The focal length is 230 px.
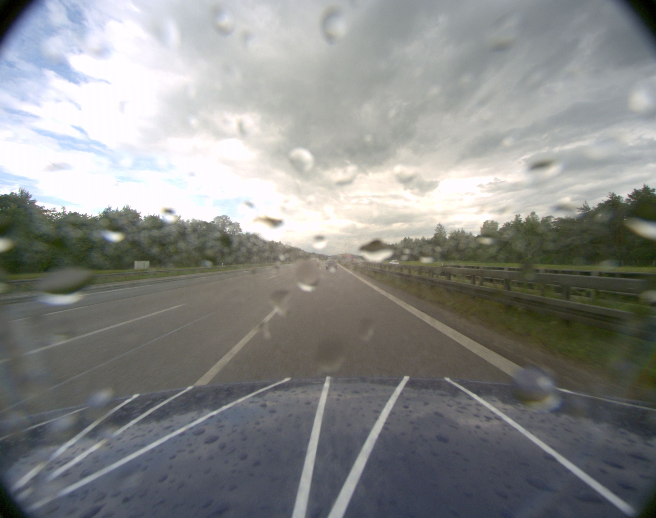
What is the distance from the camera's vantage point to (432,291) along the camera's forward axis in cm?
907

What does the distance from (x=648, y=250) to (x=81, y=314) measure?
66.9m

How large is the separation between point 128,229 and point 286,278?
123 feet

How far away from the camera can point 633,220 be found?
36.1 m

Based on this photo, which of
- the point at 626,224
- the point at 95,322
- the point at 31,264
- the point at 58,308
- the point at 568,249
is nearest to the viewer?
the point at 95,322

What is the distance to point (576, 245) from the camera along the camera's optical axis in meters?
44.8

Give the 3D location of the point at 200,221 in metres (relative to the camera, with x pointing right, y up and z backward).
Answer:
(-43.35, 13.28, -77.52)

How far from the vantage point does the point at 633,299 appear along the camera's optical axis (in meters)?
2.99

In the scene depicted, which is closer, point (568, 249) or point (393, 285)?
point (393, 285)

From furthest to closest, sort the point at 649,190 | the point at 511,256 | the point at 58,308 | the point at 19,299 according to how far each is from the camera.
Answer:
the point at 511,256 → the point at 649,190 → the point at 19,299 → the point at 58,308

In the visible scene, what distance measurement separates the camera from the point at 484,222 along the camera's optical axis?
76027mm

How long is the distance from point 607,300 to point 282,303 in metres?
8.04

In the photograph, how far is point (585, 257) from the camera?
46143 mm

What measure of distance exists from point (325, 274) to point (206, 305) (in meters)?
16.5

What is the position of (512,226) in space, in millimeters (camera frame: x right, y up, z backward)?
(51060, 9807, -64301)

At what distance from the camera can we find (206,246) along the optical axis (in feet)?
207

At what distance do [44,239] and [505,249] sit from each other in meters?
87.8

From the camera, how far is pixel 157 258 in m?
41.5

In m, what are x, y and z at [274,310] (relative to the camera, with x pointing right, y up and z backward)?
(-1.81, -1.62, -7.58)

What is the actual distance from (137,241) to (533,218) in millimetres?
92475

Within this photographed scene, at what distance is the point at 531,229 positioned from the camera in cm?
5727

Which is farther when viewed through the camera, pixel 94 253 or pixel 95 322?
pixel 94 253

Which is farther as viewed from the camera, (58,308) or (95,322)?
(58,308)
